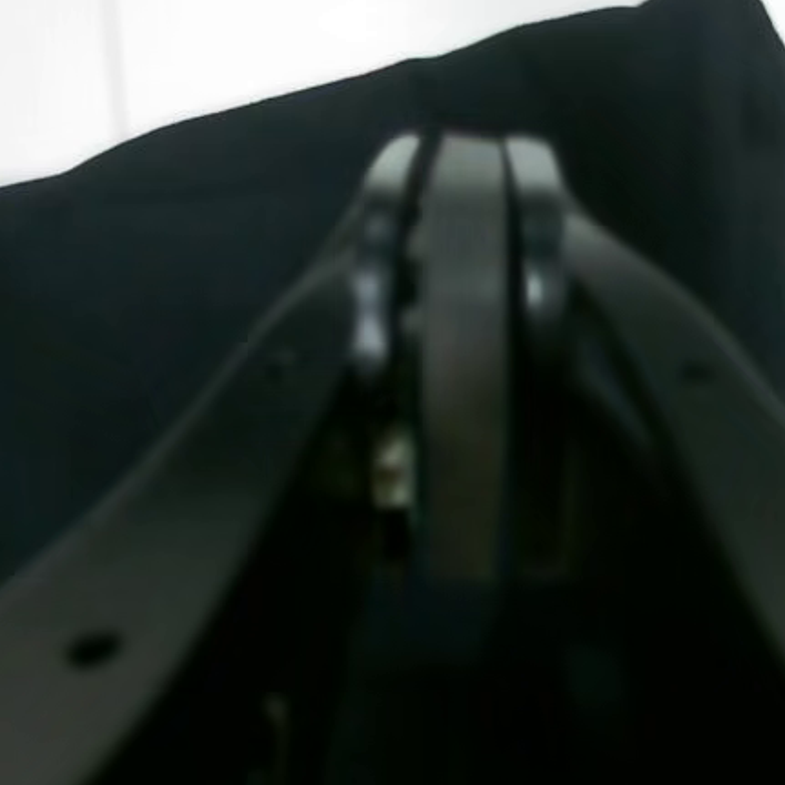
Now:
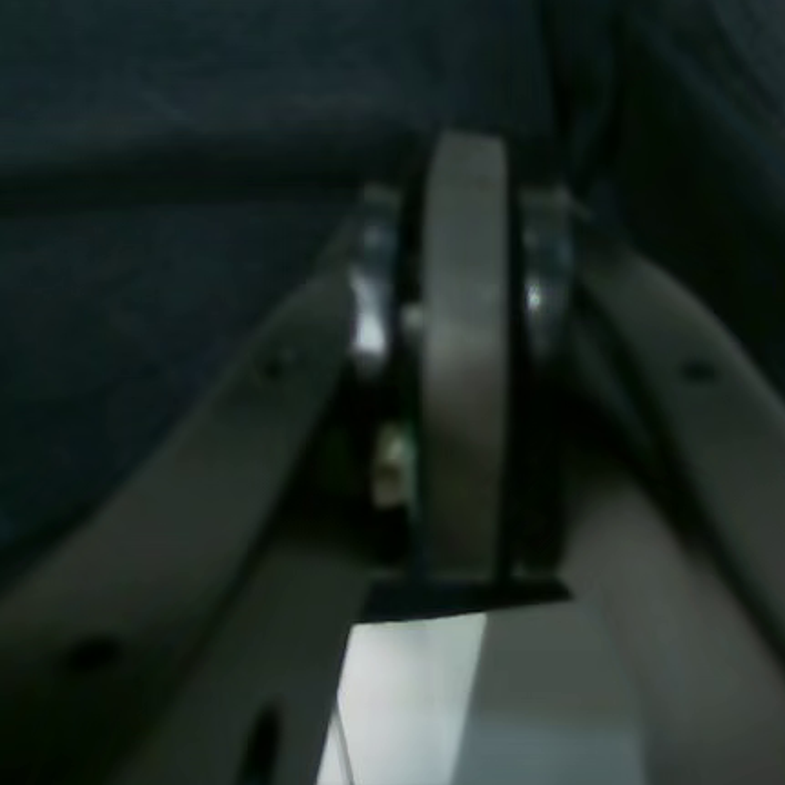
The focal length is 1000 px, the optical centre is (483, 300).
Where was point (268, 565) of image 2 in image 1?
on the gripper
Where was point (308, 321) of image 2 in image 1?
on the gripper
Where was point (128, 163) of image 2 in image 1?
hidden
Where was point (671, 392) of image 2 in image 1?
on the gripper
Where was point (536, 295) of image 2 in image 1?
on the gripper
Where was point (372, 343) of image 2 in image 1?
on the gripper
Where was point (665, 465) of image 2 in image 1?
on the gripper
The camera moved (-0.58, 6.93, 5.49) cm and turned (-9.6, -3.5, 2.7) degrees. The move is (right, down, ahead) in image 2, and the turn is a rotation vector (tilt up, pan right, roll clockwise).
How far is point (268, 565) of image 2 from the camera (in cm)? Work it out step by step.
Same point in image 1: it moves with the camera, so can't triangulate
Depth: about 7.0 cm
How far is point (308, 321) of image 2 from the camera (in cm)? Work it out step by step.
Same point in image 1: it moves with the camera, so can't triangulate
Depth: about 9.3 cm
